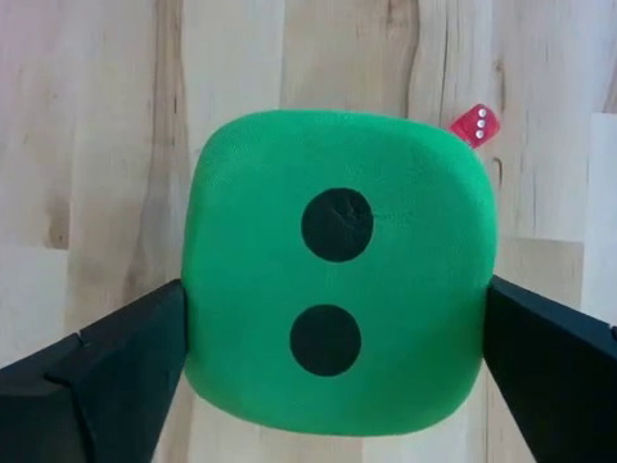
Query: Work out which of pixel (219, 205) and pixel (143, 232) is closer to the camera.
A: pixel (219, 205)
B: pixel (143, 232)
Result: A
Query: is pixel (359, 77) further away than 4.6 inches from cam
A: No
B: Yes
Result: B
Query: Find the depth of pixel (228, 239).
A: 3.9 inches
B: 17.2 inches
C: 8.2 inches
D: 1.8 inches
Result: A
